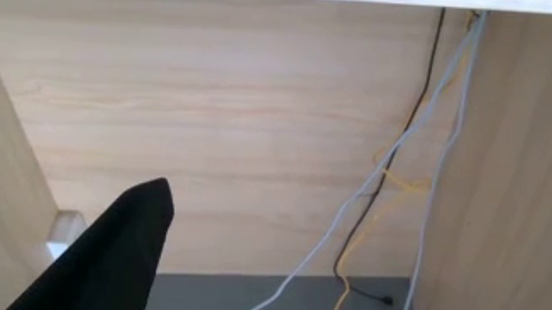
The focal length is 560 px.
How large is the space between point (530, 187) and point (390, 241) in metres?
0.57

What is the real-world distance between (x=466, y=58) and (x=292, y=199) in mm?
442

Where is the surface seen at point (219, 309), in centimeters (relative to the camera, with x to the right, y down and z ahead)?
(-11.9, 34.0, 125.1)

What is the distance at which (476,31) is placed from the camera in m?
0.83

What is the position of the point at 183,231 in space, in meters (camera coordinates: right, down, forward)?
(-0.188, 0.164, 1.230)

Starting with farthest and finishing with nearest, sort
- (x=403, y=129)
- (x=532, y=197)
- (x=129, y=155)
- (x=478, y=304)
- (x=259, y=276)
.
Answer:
(x=259, y=276) > (x=129, y=155) > (x=403, y=129) > (x=478, y=304) > (x=532, y=197)

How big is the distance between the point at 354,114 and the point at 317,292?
47.6cm

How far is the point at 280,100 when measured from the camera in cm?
97.5

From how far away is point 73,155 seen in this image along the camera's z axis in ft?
3.60

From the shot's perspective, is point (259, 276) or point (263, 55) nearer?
point (263, 55)

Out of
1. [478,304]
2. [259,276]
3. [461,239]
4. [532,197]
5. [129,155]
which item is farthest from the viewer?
[259,276]

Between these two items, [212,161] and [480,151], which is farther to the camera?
[212,161]

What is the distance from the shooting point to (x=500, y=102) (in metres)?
0.75

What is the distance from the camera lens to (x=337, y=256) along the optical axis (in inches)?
48.82

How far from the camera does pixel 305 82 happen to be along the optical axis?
94.6cm

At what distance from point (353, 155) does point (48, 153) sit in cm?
55.2

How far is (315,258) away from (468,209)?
0.46 meters

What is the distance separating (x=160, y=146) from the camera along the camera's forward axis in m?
1.07

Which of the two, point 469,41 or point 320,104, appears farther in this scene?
point 320,104

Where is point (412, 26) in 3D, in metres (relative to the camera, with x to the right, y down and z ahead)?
(0.208, -0.192, 0.858)

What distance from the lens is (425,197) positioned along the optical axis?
108.3cm

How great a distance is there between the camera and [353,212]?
44.85 inches

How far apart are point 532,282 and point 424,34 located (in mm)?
418
